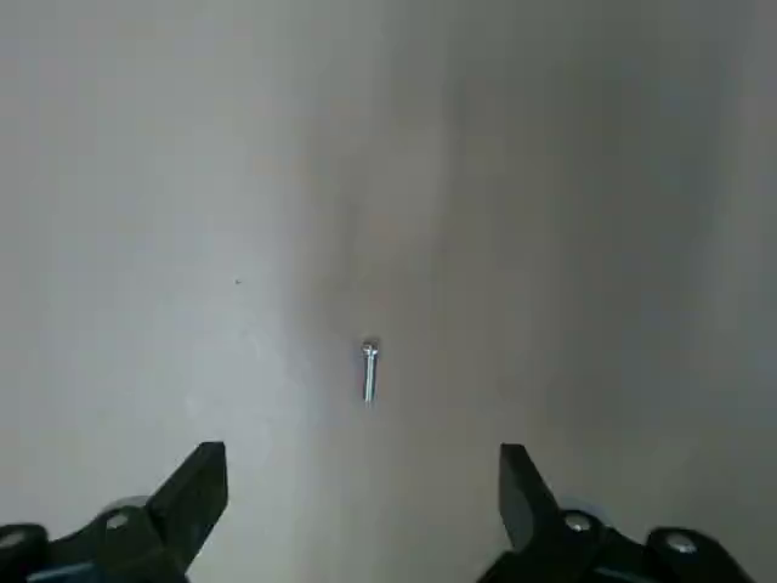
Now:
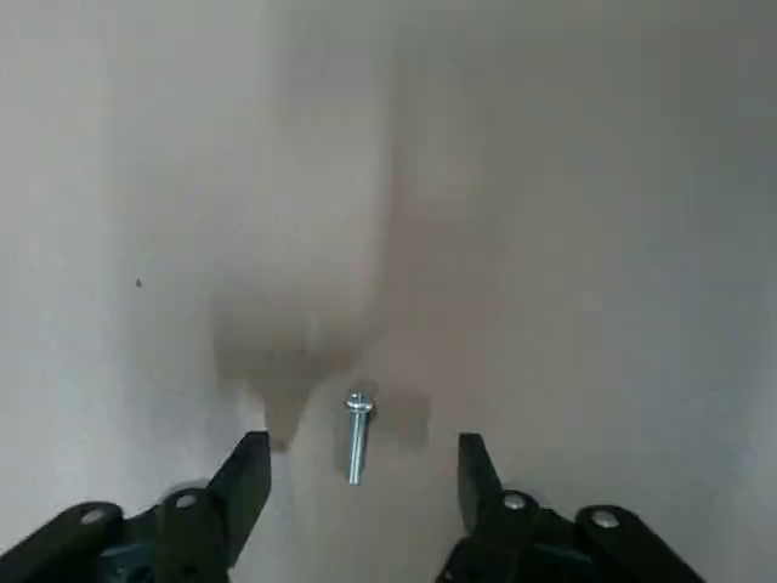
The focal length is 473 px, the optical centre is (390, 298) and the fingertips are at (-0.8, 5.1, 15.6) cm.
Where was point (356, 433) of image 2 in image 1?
[369, 371]
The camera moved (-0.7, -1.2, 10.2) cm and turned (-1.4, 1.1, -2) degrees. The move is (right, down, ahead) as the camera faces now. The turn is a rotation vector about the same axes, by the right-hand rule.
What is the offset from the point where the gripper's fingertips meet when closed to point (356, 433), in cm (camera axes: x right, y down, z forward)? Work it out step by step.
In image 1: (369, 371)
Lens distortion: small
Without the rotation = (369, 371) rotated by (1.4, -1.1, 2) degrees = (358, 358)
Parallax in y = 358 − 433 = -75 px
Pixels from centre = 358 − 298 = 60 px
Depth = (focal length × move down − pixels from centre × move ahead) ÷ parallax = (473 × (-1.2) − 60 × 10.2) ÷ (-75) = (-567.6 − 612) ÷ (-75) = -1179.6 ÷ (-75) = 15.7 cm
Right of the camera = (x − centre x) × depth ÷ focal length = (356 − 390) × 15.7 ÷ 473 = -1.1 cm
Down from the camera = (y − centre y) × depth ÷ focal length = (433 − 298) × 15.7 ÷ 473 = 4.5 cm
From the fingertips = (right, down, depth) − fingertips = (-1.1, 4.5, 15.7) − (-0.8, 5.1, 15.6) = (-0.3, -0.6, 0.1) cm
Is that point where the fingertips would close? yes
